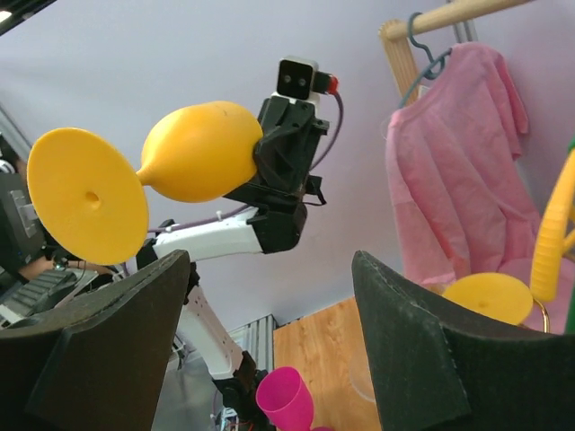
[request] Can you tell how far the spot at pixel (476, 59) is from the camera? I need it in inches. Reply in plain English.
[reply] That's 26.0 inches.
[request] Okay, the spot at pixel (485, 319) versus the spot at pixel (155, 389): which one's closer to the camera? Reply in plain English.
[reply] I'd say the spot at pixel (485, 319).
[request] How much is the distance from the spot at pixel (476, 59) to the spot at pixel (176, 160)? I need it in inches. Reply in plain English.
[reply] Roughly 26.1 inches in a straight line.
